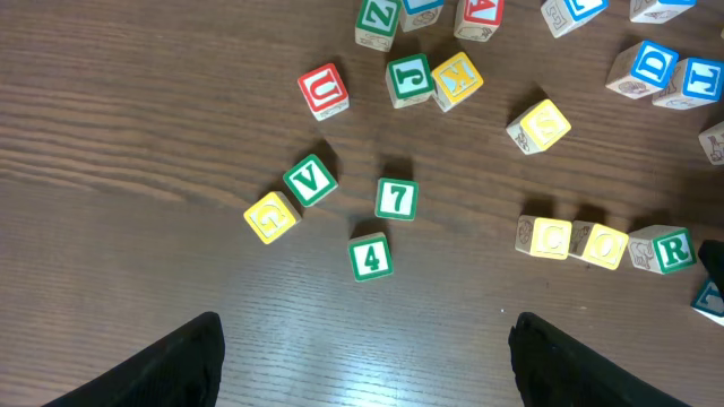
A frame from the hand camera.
Which direction, right or left, in the image should the yellow cube located at (273, 216) be carried to place it onto the blue-edged cube located at (641, 69)?
Answer:
right
With a gradient filter shading the lower part of the frame, which of the blue-edged cube located at (641, 69) or the yellow cube located at (273, 216) receives heavier shading?
Answer:
the yellow cube
If the column index for the yellow cube located at (273, 216) were accidentally copied from the blue-edged cube located at (641, 69), would it be too small or too large, with columns numbered left to right?
Answer:
too large
